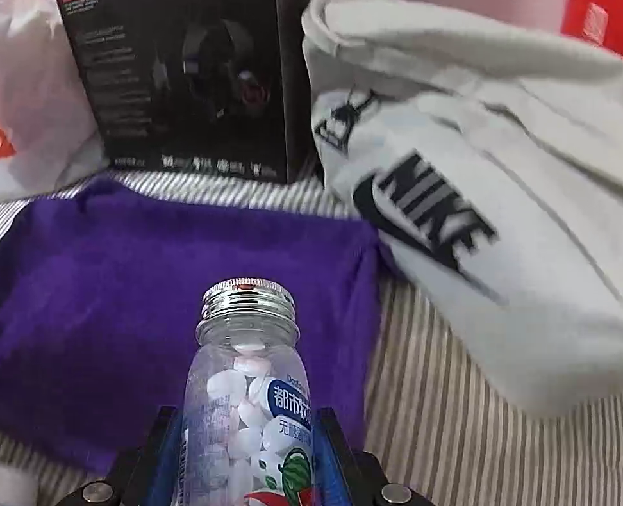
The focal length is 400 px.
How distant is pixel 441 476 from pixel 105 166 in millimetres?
446

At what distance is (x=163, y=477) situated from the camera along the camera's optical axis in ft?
0.246

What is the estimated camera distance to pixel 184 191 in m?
0.378

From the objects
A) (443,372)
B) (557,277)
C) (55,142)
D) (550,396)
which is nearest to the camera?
(557,277)

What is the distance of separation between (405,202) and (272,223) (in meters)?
0.100

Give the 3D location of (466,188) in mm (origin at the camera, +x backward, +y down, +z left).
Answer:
(-216, -39, -90)

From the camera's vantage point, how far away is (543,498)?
18.2cm

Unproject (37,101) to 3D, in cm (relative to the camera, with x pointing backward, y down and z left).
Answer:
(-30.0, -16.4, 25.7)

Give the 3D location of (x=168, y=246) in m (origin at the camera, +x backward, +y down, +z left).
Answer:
(-0.310, -0.008, 0.117)

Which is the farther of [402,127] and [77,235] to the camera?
[77,235]

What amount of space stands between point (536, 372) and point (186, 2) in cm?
35.1

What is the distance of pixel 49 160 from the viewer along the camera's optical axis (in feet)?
1.151

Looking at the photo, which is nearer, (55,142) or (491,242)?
(491,242)

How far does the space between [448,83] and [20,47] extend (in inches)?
14.31

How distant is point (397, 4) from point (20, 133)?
1.156 feet

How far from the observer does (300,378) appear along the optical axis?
0.100 m

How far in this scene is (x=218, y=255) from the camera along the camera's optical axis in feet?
0.997

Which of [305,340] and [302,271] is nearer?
[305,340]

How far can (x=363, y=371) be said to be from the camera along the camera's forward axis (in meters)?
0.207

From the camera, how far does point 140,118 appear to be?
34.9cm

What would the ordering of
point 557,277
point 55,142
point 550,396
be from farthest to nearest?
point 55,142
point 550,396
point 557,277

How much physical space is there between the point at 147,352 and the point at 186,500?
180 mm

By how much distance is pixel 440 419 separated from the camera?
8.76 inches
